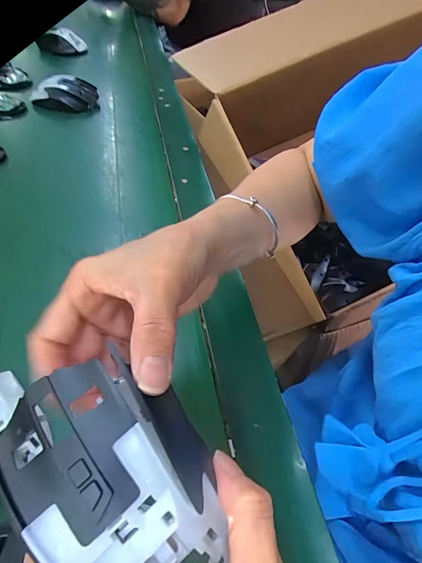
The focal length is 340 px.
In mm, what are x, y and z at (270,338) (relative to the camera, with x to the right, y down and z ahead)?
(93, 89, 536)

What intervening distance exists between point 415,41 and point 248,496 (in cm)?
79.5

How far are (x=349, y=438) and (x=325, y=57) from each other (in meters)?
0.557

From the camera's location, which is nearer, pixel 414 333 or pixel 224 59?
pixel 414 333

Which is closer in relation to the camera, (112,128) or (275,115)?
(112,128)

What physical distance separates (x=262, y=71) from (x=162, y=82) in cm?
29.0

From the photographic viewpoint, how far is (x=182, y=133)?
556 millimetres

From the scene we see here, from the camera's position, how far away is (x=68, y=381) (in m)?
0.154

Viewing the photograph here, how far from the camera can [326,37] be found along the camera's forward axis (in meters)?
0.870

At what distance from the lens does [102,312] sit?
193 millimetres

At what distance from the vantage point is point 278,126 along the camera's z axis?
660 mm

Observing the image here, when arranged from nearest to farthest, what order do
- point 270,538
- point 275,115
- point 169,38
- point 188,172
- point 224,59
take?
1. point 270,538
2. point 188,172
3. point 275,115
4. point 224,59
5. point 169,38

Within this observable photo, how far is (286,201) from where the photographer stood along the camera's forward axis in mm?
310

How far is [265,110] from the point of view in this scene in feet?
1.954

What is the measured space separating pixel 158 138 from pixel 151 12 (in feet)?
2.216

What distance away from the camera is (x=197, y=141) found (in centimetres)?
55.3

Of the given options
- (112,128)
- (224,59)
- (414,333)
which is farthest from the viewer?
(224,59)

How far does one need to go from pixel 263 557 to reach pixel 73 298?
5.64 inches

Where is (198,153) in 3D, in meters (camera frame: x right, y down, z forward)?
(-0.020, -0.200, 0.535)

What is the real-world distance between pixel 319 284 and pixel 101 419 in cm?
45.6

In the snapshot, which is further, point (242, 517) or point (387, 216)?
point (387, 216)

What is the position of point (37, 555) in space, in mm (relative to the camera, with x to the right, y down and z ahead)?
(-61, 97, 121)

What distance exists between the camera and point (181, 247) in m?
0.185
